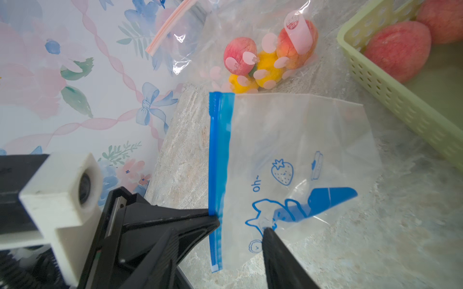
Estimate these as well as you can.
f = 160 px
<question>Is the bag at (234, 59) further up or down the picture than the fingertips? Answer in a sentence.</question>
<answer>In the picture, the bag at (234, 59) appears further up.</answer>
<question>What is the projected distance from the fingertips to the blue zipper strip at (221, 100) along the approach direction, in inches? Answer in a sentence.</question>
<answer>Along the gripper's pointing direction, the blue zipper strip at (221, 100) lies ahead of the fingertips by 1.7 in.</answer>
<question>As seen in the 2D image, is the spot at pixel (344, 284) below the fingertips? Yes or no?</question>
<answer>Yes.</answer>
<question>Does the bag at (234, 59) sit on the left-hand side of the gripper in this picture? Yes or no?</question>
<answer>no</answer>
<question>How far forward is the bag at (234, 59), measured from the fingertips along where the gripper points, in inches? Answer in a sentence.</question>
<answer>The along-axis distance from the fingertips to the bag at (234, 59) works out to 9.9 in.</answer>
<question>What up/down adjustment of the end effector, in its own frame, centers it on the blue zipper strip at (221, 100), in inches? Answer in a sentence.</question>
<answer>The up/down offset of the blue zipper strip at (221, 100) from the tool axis, in the end effector's frame, is 2.6 in up.</answer>
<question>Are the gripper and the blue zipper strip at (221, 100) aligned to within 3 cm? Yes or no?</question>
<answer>no</answer>
